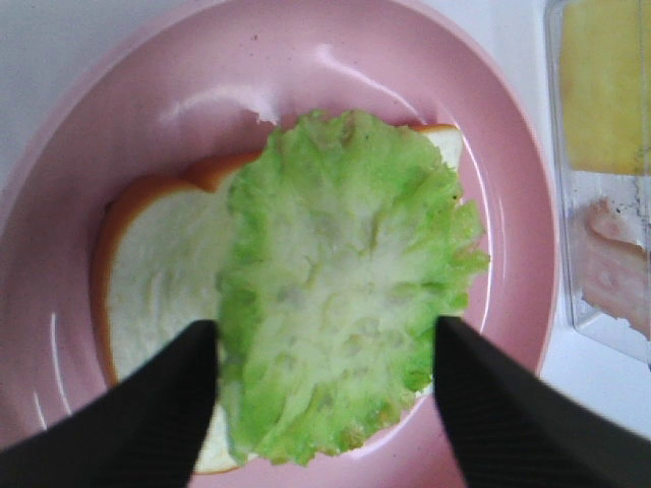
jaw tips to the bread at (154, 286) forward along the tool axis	2 cm.
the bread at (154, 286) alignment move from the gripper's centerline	Left by 5 cm, then up by 1 cm.
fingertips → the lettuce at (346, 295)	5 cm.
